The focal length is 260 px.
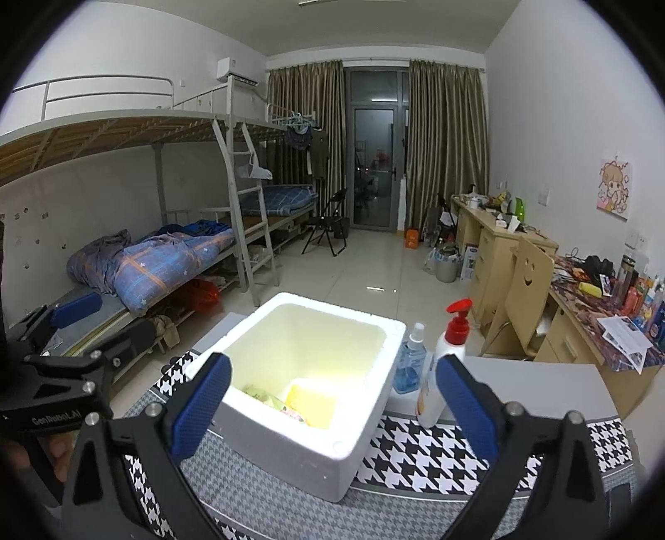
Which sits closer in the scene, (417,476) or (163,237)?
(417,476)

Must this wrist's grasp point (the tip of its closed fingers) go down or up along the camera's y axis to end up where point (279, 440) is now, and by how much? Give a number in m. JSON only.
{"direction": "down", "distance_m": 0.079}

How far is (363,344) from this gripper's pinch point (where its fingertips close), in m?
0.158

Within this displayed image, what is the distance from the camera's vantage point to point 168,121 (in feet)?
3.570

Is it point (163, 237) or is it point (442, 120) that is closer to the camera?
point (163, 237)

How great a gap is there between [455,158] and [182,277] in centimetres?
328.2

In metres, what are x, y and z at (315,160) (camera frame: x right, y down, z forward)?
(-0.228, -1.561, 2.985)

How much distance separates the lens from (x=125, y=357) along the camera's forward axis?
3.62 inches

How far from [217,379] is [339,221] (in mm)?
3088

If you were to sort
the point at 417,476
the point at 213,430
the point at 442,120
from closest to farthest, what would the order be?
the point at 417,476 < the point at 213,430 < the point at 442,120

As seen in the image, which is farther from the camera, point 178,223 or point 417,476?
point 178,223

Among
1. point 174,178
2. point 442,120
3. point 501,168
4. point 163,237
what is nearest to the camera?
point 163,237

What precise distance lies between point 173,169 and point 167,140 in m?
0.328

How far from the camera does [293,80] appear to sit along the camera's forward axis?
2768mm

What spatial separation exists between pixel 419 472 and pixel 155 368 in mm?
1519

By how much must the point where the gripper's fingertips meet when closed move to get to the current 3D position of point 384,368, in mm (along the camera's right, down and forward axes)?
(43, 38, 81)

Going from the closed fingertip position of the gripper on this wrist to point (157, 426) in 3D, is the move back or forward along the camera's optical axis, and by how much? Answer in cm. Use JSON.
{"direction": "back", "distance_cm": 7.3}

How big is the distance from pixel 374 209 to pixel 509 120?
228.1 cm

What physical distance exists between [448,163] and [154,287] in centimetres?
336.3

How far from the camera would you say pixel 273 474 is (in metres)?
0.230

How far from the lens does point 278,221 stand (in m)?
2.583

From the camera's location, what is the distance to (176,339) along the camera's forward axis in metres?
1.367

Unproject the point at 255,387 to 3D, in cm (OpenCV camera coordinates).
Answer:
(-9.1, 12.2, 27.0)

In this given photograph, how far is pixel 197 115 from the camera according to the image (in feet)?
3.751

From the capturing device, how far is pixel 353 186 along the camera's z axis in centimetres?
349.5

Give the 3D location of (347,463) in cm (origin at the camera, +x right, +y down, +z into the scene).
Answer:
(1.0, 12.8, 14.7)

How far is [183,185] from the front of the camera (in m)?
2.118
